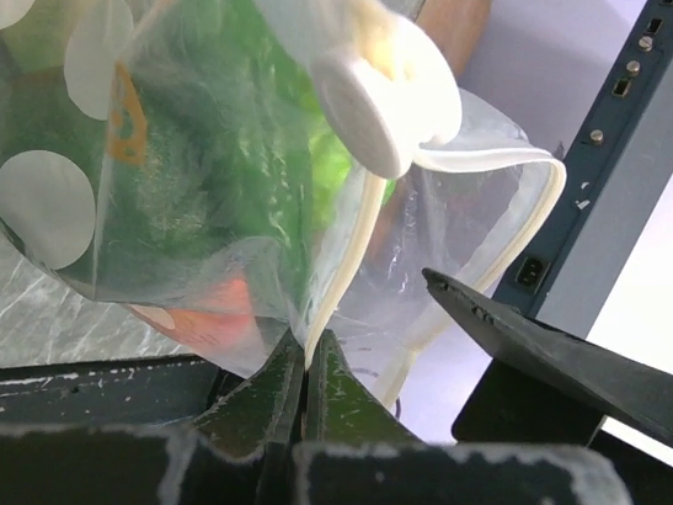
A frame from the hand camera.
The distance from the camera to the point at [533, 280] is 17.8 in.
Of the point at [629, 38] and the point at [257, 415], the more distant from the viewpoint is the point at [629, 38].
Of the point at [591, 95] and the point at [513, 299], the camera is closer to the point at [513, 299].
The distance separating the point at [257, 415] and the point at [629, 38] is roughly 20.5 in.
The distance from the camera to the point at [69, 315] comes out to 13.7 in.
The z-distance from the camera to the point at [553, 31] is 33.2 in.
